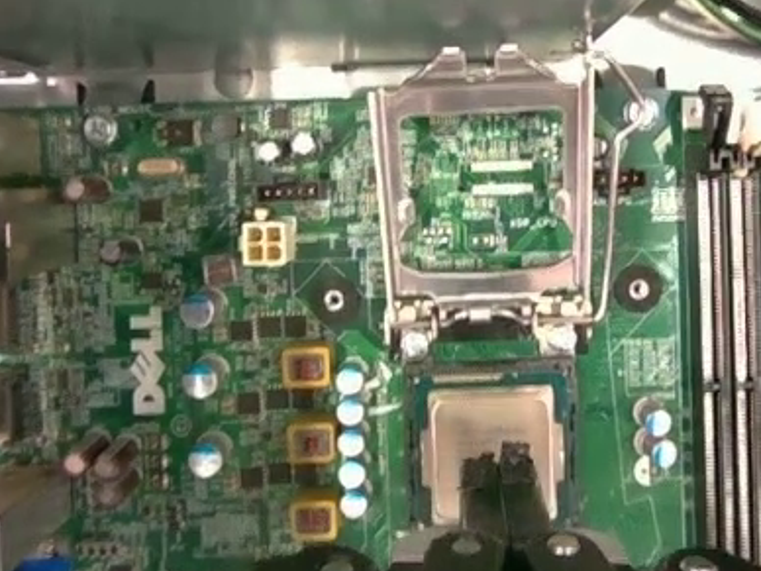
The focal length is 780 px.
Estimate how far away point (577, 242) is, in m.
0.182
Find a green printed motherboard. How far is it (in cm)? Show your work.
Position in the image: (226, 387)
Opposite edges: (10, 377), (700, 345)
Apparent size = √((700 − 10)² + (377 − 345)²) = 691 px
Physical size ≈ 17.0 cm
Distance = focal length × physical size / apparent size = 780 × 17.0 / 691 = 19.2 cm
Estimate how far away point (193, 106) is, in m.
0.190
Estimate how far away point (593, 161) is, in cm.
18.7
